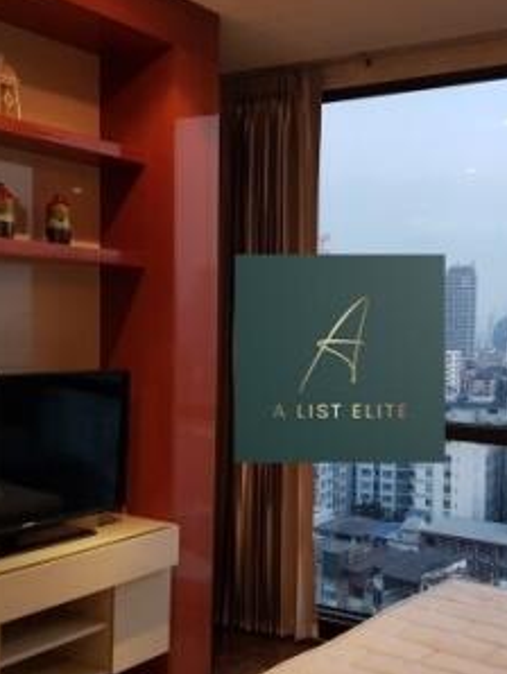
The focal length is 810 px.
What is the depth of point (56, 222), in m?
2.950
